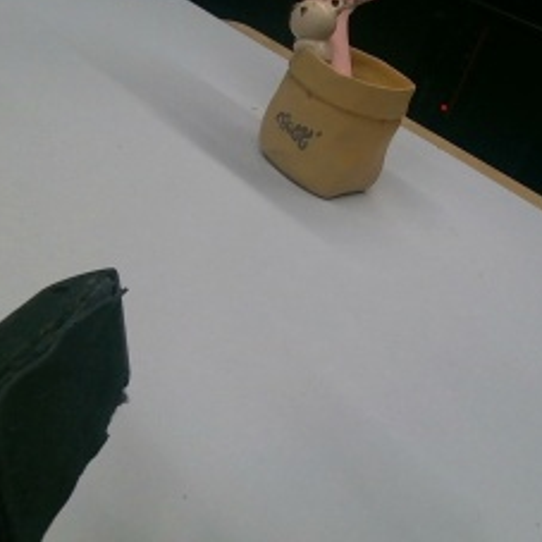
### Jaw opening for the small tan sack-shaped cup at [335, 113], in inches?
3.0in

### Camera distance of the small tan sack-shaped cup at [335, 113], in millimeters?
298mm

